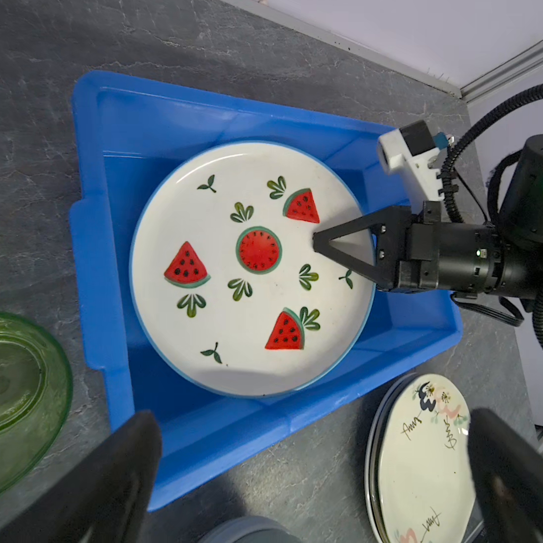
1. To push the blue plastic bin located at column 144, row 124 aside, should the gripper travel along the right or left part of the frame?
left
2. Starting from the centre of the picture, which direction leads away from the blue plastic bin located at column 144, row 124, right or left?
right
